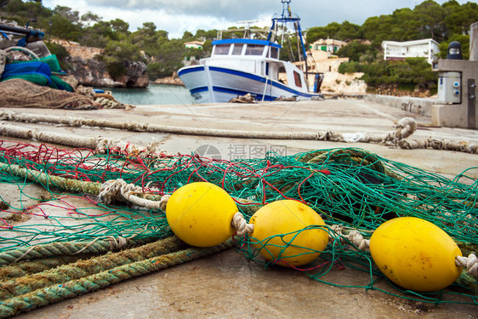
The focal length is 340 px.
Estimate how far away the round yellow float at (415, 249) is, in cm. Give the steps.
Edges: (370, 253), (462, 253)
Physical size ~ 29.6 cm
Apparent size = 462 - 370 = 92 px
Depth = focal length * physical size / apparent size = 340 * 29.6 / 92 = 109.4 cm
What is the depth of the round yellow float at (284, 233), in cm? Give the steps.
Edges: (249, 235), (328, 235)
Physical size ~ 29.1 cm
Apparent size = 328 - 249 = 79 px
Depth = focal length * physical size / apparent size = 340 * 29.1 / 79 = 125.2 cm
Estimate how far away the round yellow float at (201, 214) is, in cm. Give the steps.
Edges: (165, 210), (238, 210)
Physical size ~ 27.0 cm
Apparent size = 238 - 165 = 73 px
Depth = focal length * physical size / apparent size = 340 * 27.0 / 73 = 125.8 cm
